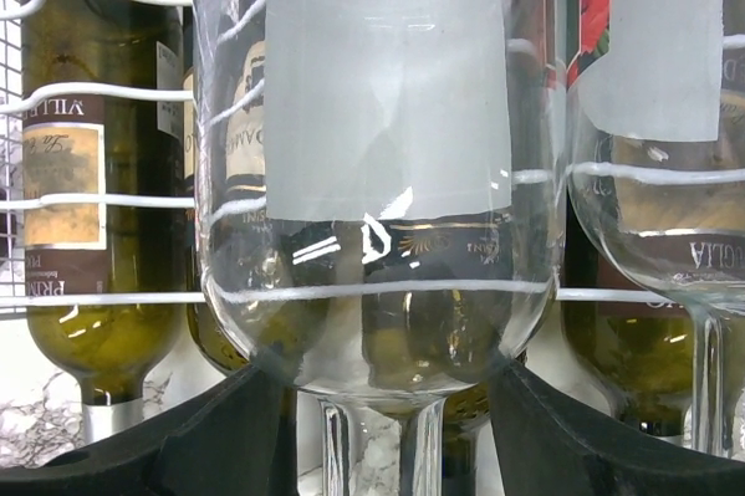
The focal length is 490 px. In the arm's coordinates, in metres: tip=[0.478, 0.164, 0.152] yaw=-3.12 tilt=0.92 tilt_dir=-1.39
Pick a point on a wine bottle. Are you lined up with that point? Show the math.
Wine bottle: pixel (87, 143)
Spot straight below the gripper: (382, 365)
Offset right in the picture: about -0.154 m
Offset up in the picture: about 0.099 m
Picture right, in the arm's axes = (cos(yaw), sin(yaw)) = (cos(-3.12), sin(-3.12)) = (-1.000, -0.022)
Picture up, in the arm's axes = (-sin(yaw), cos(yaw)) = (0.022, -1.000)
Move = offset right * picture right + offset up * picture up = -0.154 * (-1.000, -0.022) + 0.099 * (0.022, -1.000) = (0.156, -0.096) m
New position = tip + move = (0.478, 0.164) + (0.156, -0.096) = (0.634, 0.068) m
Distance to move = sqrt(0.156^2 + (-0.096)^2) = 0.183 m
Lined up (within 0.02 m)? 0.183 >= 0.02, so no
